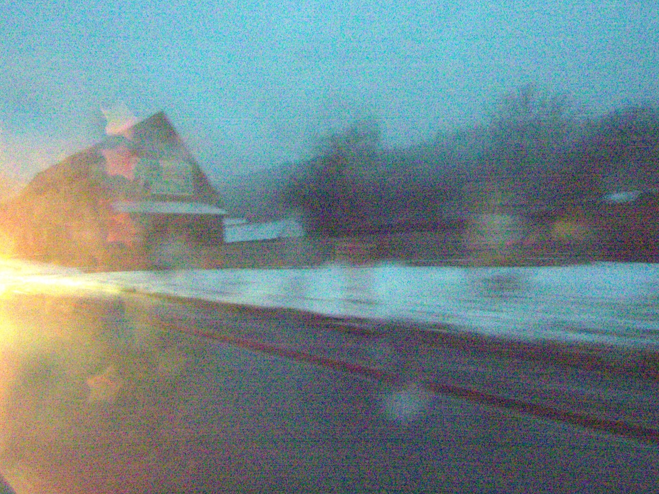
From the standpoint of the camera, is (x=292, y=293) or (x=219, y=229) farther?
(x=219, y=229)

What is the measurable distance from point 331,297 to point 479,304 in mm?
2908

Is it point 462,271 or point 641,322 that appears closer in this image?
point 641,322

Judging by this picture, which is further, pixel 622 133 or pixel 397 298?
pixel 622 133

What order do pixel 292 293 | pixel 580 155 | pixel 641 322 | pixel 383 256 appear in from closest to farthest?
1. pixel 641 322
2. pixel 292 293
3. pixel 383 256
4. pixel 580 155

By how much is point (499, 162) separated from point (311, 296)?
14.7 feet

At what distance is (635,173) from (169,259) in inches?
1301

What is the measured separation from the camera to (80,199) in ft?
109

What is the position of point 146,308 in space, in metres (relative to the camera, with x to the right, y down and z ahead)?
(-4.17, 1.35, 9.93)

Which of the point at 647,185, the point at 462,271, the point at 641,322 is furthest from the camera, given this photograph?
the point at 647,185

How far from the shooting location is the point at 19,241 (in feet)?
145

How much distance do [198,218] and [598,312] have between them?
104ft

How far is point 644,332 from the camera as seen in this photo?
5.28 m

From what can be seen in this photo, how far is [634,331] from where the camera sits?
210 inches

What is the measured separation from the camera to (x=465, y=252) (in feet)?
52.8

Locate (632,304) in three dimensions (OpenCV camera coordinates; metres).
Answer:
(4.73, 0.87, 6.96)

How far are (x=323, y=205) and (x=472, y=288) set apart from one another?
849 inches

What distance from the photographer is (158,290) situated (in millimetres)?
11946

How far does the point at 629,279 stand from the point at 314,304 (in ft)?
24.2

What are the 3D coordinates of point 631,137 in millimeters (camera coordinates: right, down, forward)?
(20503, -7242, 30083)

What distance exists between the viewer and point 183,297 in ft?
35.2

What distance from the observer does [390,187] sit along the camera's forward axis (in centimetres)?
3218

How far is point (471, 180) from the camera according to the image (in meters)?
8.05
